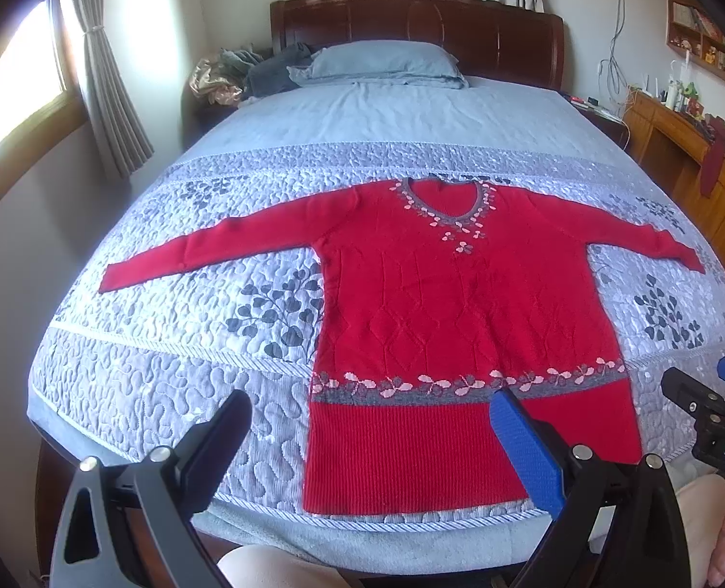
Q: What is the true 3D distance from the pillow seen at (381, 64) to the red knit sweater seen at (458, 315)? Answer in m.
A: 1.343
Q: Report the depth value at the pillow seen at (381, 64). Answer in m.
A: 1.094
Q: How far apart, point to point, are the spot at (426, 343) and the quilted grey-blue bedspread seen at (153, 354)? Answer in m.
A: 0.352
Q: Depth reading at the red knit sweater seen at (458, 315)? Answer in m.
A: 0.348
